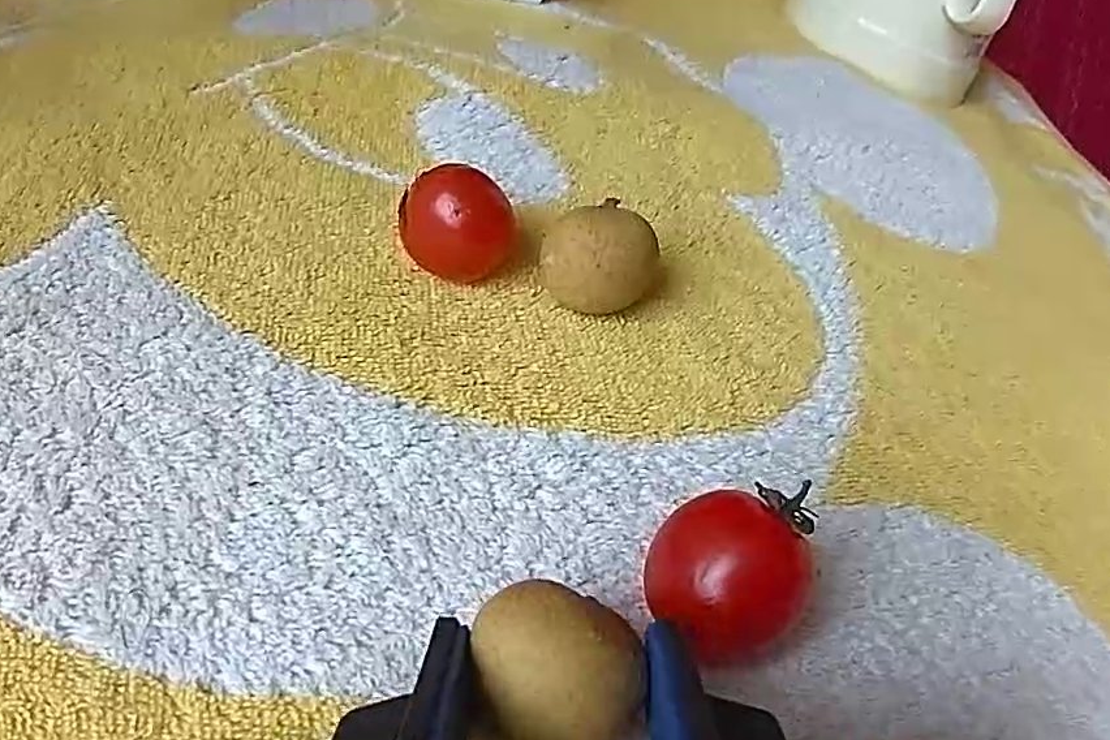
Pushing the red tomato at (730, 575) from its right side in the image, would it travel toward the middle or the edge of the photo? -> the middle
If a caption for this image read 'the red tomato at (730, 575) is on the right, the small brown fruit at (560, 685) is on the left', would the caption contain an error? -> no
